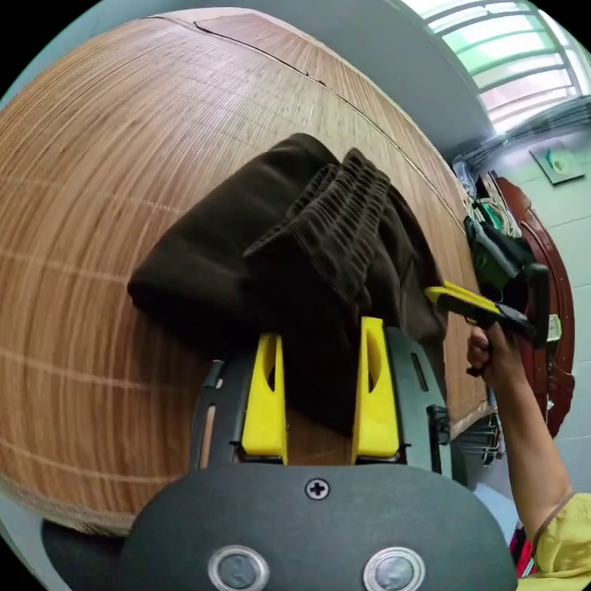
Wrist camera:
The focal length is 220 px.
**Question:** What's the z-distance of the spot at pixel <426, 389> from the camera, in cm? Format: JSON
**Answer:** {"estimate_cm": 7.1}

**Question:** Taking the spot at pixel <138, 362> as the reference, how far behind it is the spot at pixel <139, 219> in depth, in cm? Format: JSON
**Answer:** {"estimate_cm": 2.3}

**Question:** Please report the distance between the lens and the spot at pixel <371, 432>. Measure in cm. Format: JSON
**Answer:** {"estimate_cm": 5.9}

**Question:** i need the depth for the spot at pixel <328, 129>
Measure in cm. Format: JSON
**Answer:** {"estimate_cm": 33.0}

**Question:** In terms of distance to the camera, which is greater: the spot at pixel <150, 414> or the spot at pixel <173, 163>? Format: JSON
**Answer:** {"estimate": "spot at pixel <173, 163>"}

**Question:** What's the 3D distance the spot at pixel <139, 219> to the spot at pixel <150, 414>, in cm? Format: JSON
**Answer:** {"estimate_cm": 14.1}

